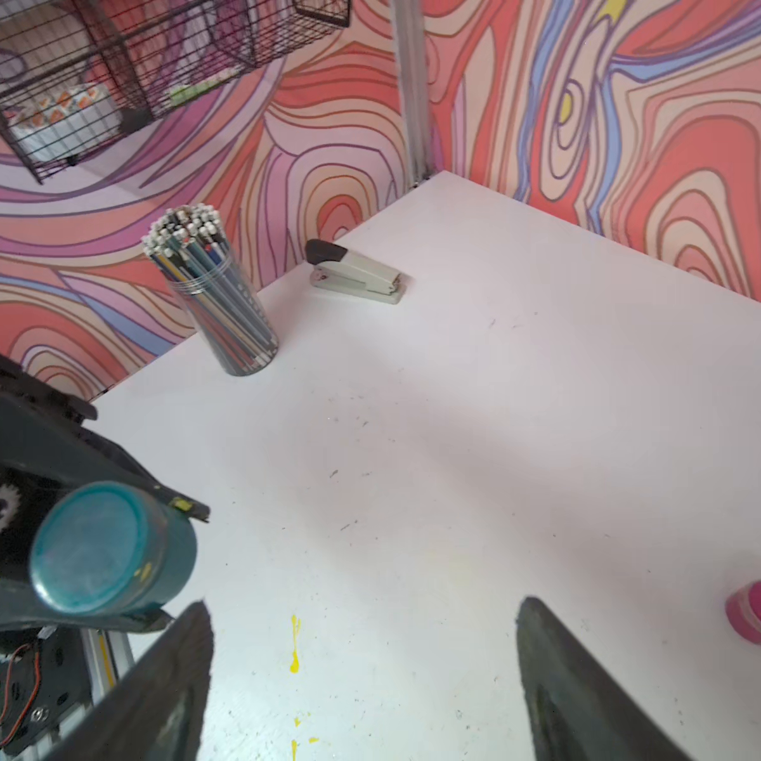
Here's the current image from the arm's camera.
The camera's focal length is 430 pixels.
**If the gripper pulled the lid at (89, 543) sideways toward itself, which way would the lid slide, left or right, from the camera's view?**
Right.

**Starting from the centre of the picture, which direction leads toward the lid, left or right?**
Left.

